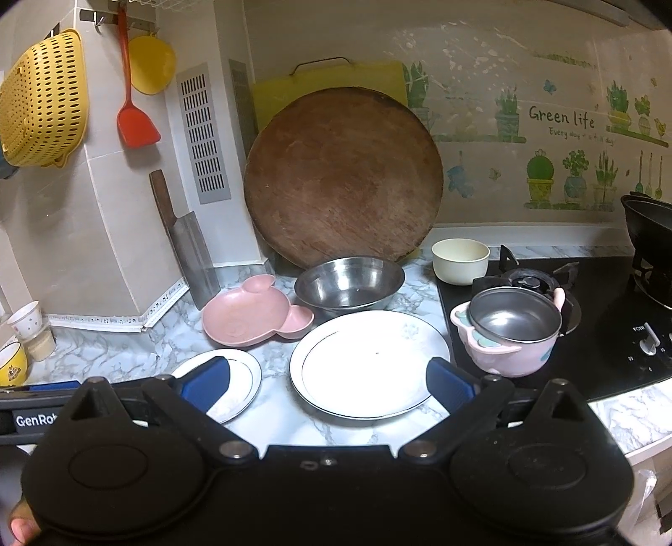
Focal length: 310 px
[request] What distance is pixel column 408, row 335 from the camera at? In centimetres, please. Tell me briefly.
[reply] That's 43.0 cm.
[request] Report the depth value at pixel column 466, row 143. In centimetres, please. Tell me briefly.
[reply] I'd say 59.6 cm.
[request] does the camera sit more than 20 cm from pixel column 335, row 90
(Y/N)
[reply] Y
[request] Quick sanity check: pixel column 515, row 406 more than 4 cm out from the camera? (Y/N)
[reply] Y
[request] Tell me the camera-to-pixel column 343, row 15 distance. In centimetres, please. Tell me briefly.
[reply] Around 49.7 cm.
